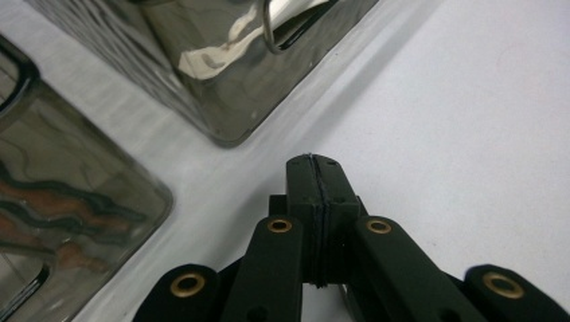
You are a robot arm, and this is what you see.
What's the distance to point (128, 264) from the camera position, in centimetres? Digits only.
11.6

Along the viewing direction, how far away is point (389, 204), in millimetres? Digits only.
119

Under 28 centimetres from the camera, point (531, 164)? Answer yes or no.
yes

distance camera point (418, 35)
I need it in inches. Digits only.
6.2

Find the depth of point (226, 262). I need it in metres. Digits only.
0.114

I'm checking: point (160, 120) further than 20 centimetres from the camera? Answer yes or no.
no

